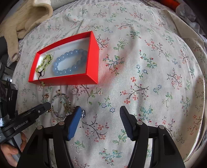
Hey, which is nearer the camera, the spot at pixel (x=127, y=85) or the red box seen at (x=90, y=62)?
the red box seen at (x=90, y=62)
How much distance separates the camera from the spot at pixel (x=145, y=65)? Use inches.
6 inches
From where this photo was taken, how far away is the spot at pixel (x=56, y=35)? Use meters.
0.25 meters
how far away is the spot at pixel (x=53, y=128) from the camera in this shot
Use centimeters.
6 centimeters
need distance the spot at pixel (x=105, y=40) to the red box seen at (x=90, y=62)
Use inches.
4 inches
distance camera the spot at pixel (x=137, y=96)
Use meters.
0.14 meters
